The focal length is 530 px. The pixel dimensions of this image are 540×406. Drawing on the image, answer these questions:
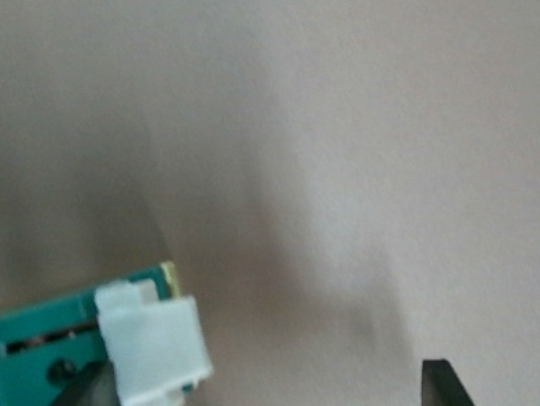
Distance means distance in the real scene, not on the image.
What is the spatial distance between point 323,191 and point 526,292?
91 mm

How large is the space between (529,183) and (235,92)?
4.87 inches

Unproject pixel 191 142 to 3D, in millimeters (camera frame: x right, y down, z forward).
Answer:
(-30, -23, 207)

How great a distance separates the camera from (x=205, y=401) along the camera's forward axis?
0.20 metres

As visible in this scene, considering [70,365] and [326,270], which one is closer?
[70,365]

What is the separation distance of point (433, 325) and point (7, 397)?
0.15 metres

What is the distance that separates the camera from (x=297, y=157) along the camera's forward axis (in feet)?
0.68

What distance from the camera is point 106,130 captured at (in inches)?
8.12

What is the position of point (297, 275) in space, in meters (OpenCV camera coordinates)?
(0.011, 0.028, 0.205)

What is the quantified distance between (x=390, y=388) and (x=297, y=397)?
3.6 centimetres

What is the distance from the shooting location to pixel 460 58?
211 millimetres

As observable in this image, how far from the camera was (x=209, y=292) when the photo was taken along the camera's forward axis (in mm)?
204

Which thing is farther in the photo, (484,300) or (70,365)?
(484,300)

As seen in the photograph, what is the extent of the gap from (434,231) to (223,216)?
0.273ft

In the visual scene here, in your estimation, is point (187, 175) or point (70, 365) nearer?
point (70, 365)

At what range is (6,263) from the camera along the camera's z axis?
20.3 centimetres

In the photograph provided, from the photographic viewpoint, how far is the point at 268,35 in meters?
0.21

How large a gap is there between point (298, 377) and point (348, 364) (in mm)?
20

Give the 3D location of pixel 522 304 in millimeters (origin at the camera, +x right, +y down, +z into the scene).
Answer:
(101, 41, 206)

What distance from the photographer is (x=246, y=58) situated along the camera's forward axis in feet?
0.69

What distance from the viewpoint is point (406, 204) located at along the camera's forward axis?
20.7 centimetres
